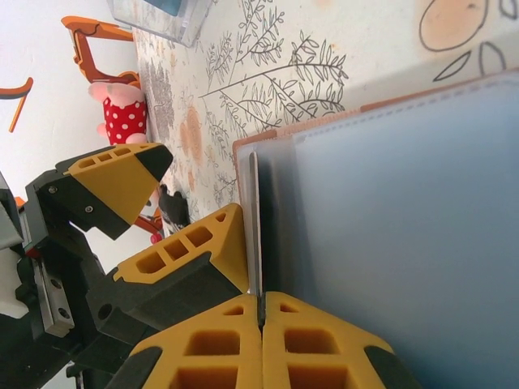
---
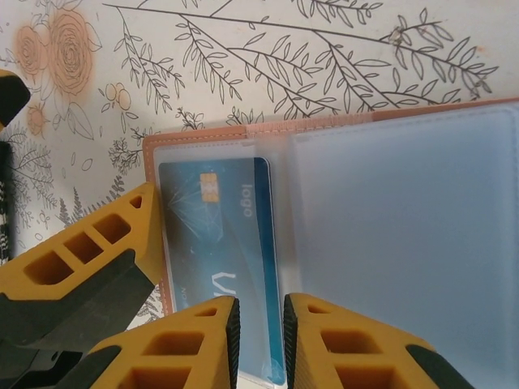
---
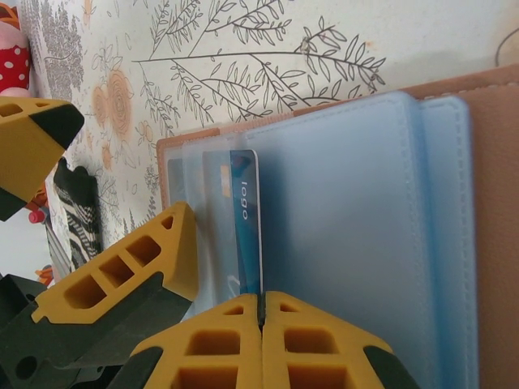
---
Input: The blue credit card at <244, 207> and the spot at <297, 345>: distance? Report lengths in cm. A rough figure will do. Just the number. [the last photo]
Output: 4
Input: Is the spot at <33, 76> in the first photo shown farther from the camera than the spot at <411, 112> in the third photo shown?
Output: yes
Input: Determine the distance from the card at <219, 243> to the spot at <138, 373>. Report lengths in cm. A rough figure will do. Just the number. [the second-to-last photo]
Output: 7
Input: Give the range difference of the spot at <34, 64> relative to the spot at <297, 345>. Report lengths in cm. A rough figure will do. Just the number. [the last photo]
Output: 34
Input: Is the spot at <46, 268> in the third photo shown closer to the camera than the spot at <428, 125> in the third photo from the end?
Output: no
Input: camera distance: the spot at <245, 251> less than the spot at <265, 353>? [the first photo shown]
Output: no
